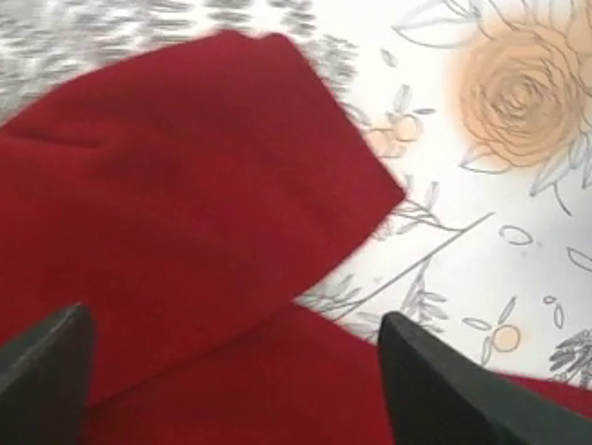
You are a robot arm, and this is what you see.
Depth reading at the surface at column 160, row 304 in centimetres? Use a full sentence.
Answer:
Seen from the camera, the surface at column 160, row 304 lies at a depth of 20.7 cm.
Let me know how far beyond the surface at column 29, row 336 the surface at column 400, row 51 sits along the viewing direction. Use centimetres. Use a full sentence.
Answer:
Taking the surface at column 29, row 336 as the reference, the surface at column 400, row 51 is farther away by 9.6 cm.
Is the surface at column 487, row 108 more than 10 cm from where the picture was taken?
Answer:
Yes.
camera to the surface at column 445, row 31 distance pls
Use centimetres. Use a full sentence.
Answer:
The surface at column 445, row 31 has a depth from the camera of 21.6 cm.
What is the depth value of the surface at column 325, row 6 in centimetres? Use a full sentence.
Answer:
The distance from the camera to the surface at column 325, row 6 is 20.9 cm.
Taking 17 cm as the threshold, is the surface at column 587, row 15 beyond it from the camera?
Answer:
Yes.
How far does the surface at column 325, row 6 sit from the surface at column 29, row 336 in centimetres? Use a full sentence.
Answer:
The distance of the surface at column 29, row 336 from the surface at column 325, row 6 is about 13.3 cm.
